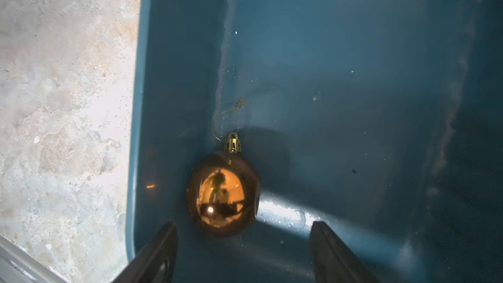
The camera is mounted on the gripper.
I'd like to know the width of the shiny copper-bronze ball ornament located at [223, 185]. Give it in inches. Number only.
1.9
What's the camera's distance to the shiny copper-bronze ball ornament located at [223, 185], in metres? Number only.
0.119
